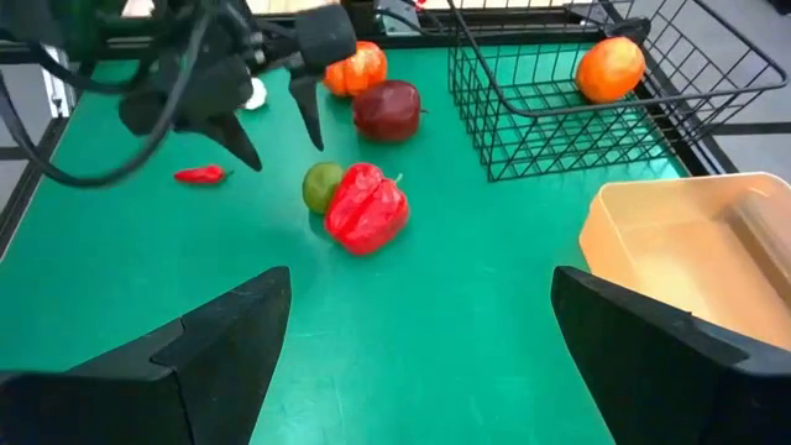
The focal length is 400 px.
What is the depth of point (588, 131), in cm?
48.7
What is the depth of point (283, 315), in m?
0.100
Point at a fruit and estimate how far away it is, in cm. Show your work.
Position in the image: (611, 69)
Edges: (590, 49), (631, 90)
Apparent size = √((631 - 590)² + (90 - 49)²) = 58 px
Physical size ≈ 7.0 cm
Depth = focal length · physical size / apparent size = 400 · 7.0 / 58 = 48.3 cm
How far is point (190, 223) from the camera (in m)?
0.398
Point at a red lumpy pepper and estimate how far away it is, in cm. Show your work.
Position in the image: (368, 205)
Edges: (335, 238), (392, 181)
Apparent size = √((392 - 335)² + (238 - 181)²) = 81 px
Physical size ≈ 7.2 cm
Depth = focal length · physical size / apparent size = 400 · 7.2 / 81 = 35.6 cm
